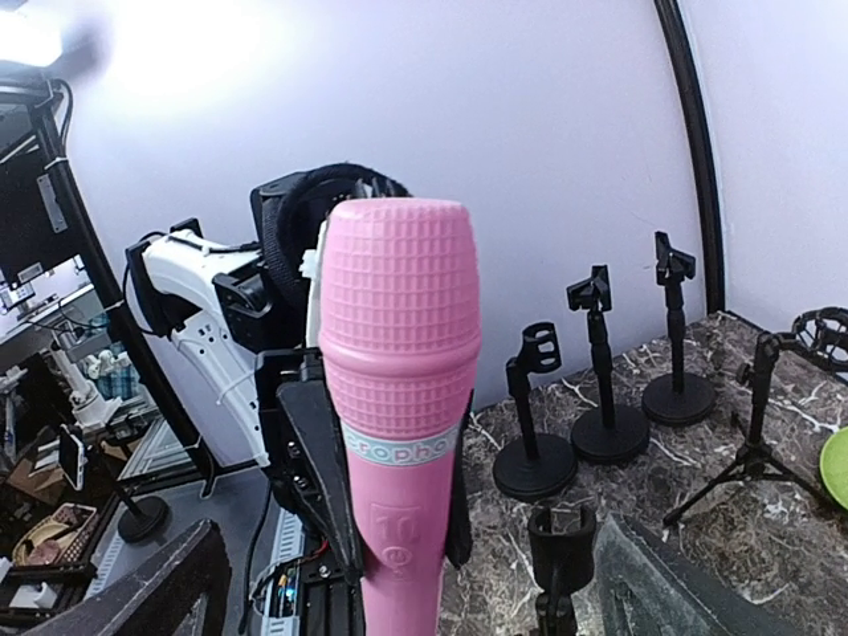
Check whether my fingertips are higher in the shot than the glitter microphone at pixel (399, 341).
no
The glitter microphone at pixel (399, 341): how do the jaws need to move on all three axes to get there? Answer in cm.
left: 0.3 cm, up: 3.6 cm, forward: 3.2 cm
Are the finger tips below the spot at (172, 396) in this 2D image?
yes
